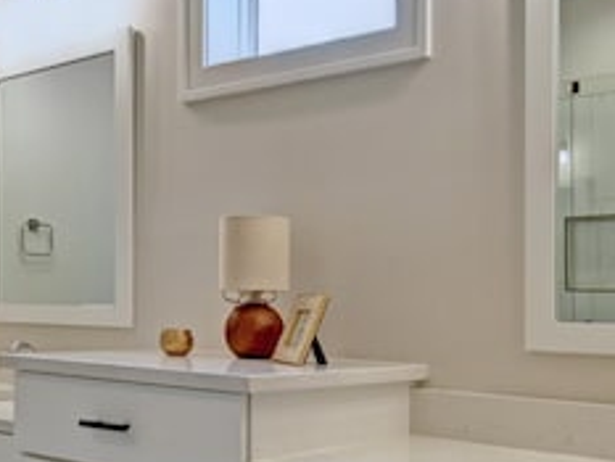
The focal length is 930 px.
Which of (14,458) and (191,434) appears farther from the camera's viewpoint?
(14,458)

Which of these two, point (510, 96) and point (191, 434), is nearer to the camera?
point (191, 434)

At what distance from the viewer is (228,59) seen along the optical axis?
7.83 feet

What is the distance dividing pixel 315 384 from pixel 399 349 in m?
0.43

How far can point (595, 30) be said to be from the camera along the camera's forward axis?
6.00 feet

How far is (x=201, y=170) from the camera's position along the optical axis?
7.80 ft

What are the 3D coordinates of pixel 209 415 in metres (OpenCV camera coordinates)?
(-0.16, 0.31, 1.52)

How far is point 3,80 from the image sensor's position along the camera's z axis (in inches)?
113

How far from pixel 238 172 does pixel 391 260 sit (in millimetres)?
490

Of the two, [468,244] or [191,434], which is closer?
[191,434]

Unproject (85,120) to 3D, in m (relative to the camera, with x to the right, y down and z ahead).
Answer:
(-0.64, -0.32, 2.66)

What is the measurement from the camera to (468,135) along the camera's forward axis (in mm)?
1952

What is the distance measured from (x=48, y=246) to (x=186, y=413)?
52.2 inches

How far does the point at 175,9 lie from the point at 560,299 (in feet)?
4.20

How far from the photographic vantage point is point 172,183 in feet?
7.99

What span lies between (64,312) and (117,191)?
1.32 feet

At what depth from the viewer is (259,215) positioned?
223 centimetres

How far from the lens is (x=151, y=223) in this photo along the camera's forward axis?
2.47 m

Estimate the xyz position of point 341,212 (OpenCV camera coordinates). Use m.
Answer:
(0.07, -0.04, 2.11)

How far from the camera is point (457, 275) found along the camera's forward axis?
1.94m

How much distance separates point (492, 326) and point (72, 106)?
4.71 feet
